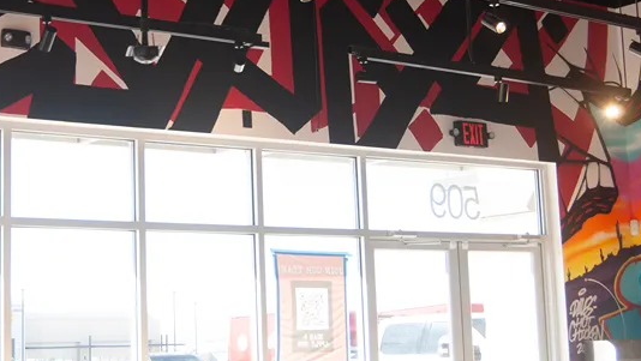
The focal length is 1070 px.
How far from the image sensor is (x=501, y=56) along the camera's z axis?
8.89m

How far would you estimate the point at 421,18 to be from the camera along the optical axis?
8462 millimetres

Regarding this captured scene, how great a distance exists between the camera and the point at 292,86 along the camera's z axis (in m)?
7.51

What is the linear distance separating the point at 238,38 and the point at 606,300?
4.51 m

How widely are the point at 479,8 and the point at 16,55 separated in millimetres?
4027

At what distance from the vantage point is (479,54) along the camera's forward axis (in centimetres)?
876

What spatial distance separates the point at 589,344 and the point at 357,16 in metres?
3.32

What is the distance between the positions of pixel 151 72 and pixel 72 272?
139 cm

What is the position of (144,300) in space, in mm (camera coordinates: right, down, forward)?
(-1125, 771, 6769)

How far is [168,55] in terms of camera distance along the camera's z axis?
6.93m

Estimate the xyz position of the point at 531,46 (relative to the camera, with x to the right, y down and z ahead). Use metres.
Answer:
(1.70, -1.10, 9.11)

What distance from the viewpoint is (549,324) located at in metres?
9.01

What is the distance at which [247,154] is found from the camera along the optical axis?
7.43 meters

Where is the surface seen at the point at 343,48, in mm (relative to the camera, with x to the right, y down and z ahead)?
(158, -953, 7839)

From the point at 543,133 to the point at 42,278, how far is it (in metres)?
4.51

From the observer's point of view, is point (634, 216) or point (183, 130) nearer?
point (183, 130)

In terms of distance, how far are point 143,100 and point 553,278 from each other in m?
4.01

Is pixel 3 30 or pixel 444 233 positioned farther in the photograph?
pixel 444 233

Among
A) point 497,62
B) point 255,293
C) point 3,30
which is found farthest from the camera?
point 497,62

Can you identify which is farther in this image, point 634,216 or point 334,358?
point 634,216

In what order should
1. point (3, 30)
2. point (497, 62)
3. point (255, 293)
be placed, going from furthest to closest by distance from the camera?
point (497, 62) > point (255, 293) > point (3, 30)

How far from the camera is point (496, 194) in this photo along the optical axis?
8.94 metres

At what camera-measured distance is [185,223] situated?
7.00 meters
